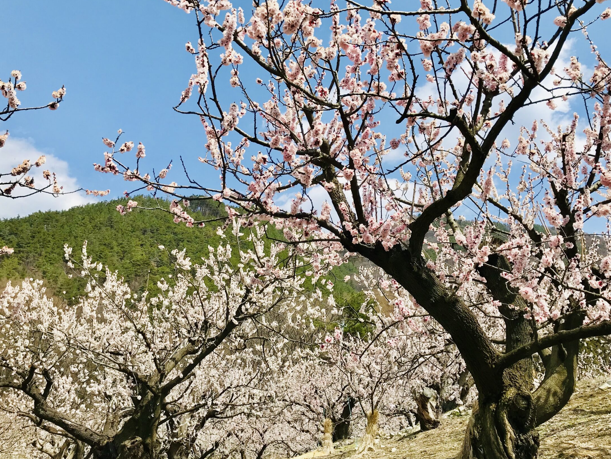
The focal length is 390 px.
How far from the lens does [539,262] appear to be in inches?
192

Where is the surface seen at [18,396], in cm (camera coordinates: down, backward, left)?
(739, -1803, 1276)

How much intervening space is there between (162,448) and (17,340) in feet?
22.3

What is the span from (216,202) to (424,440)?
791cm

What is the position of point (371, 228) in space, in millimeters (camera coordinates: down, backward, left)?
(-8, -4144, -704)

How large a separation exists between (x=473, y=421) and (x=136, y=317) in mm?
10743

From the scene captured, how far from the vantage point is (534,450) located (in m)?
4.08

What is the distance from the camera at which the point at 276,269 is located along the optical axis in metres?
5.84

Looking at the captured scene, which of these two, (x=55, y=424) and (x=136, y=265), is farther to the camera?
(x=136, y=265)

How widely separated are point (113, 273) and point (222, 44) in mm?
12249

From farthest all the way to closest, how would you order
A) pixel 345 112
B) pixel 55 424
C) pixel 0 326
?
pixel 0 326 → pixel 55 424 → pixel 345 112

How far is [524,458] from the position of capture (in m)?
4.03

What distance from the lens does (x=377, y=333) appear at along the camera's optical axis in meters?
4.57

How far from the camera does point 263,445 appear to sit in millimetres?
15331

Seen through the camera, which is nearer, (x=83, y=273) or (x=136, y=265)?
(x=83, y=273)

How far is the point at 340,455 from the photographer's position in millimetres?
9559

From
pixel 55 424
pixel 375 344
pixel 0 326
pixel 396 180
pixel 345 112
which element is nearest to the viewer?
pixel 345 112

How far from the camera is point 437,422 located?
10.7 m

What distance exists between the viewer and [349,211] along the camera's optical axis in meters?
4.33

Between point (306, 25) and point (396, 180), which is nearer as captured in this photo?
point (306, 25)

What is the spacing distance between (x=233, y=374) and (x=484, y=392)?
1166cm

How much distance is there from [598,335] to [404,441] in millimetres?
7643

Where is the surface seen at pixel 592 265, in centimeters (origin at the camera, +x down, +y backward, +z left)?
(44, -479, -354)
